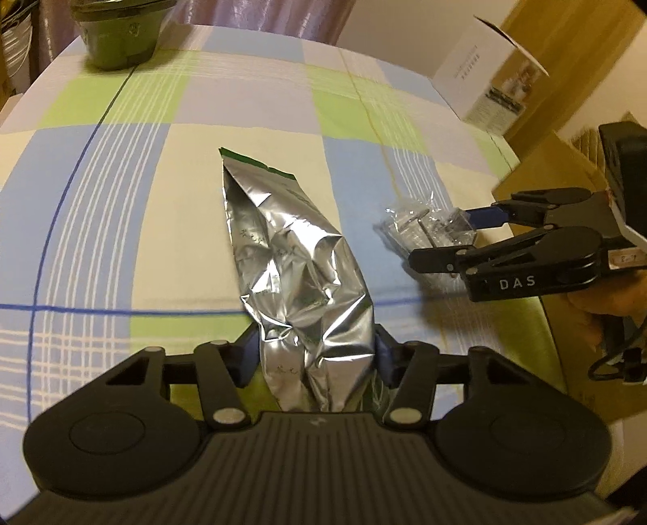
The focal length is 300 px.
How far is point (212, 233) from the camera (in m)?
0.19
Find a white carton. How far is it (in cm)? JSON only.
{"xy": [489, 81], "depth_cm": 37.9}
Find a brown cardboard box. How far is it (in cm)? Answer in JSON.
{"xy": [562, 170], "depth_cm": 24.9}
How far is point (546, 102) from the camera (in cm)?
60.5
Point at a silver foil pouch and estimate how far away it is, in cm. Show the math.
Location: (294, 263)
Endpoints: (240, 295), (356, 261)
Size in the image = sqrt((356 - 240)^2 + (295 - 261)^2) = 121 px
Physical size ≈ 6.1 cm
Depth = focal length * physical size / size in the image = 300 * 6.1 / 121 = 15.1 cm
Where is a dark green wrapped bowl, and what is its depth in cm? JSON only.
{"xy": [119, 34], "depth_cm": 19.7}
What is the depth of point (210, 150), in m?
0.23
